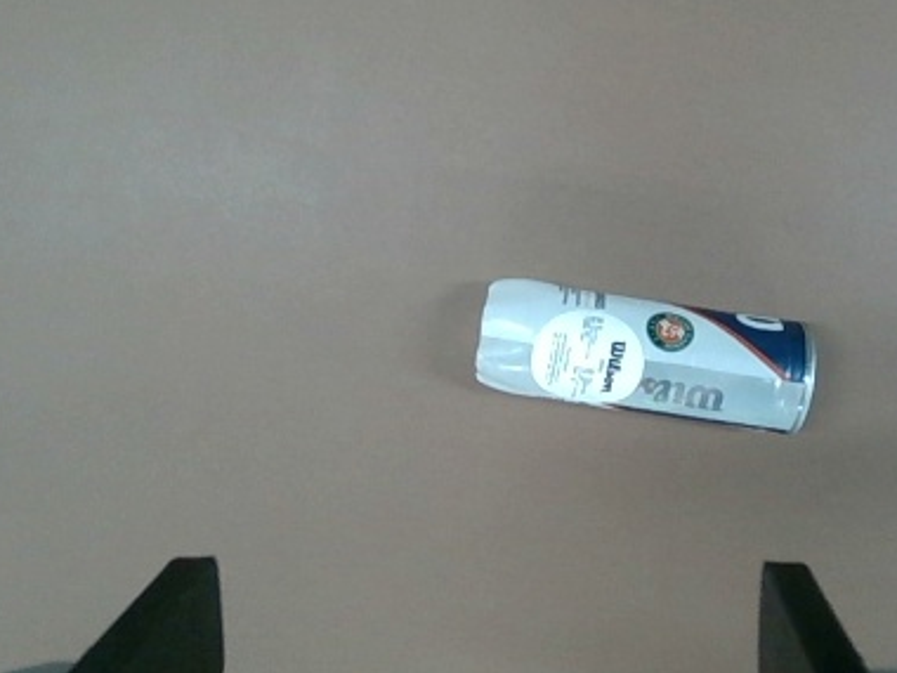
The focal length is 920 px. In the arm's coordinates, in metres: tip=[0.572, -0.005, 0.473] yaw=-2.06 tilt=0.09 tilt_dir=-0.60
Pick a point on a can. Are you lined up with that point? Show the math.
Can: at (553, 341)
Where the gripper would land: (527, 372)
Gap right in the picture ≈ 0.017 m
Gap up in the picture ≈ 0.019 m
Picture right, in the arm's axes = (cos(yaw), sin(yaw)) = (cos(-2.06), sin(-2.06)) = (-0.470, -0.883)
Picture up, in the arm's axes = (-sin(yaw), cos(yaw)) = (0.883, -0.470)
Move = gap right * picture right + gap up * picture up = 0.017 * (-0.470, -0.883) + 0.019 * (0.883, -0.470) = (0.009, -0.024) m
New position = tip + move = (0.572, -0.005) + (0.009, -0.024) = (0.581, -0.029) m
Distance to move = sqrt(0.009^2 + (-0.024)^2) = 0.026 m
Lined up (within 0.02 m)? 0.026 >= 0.02, so no
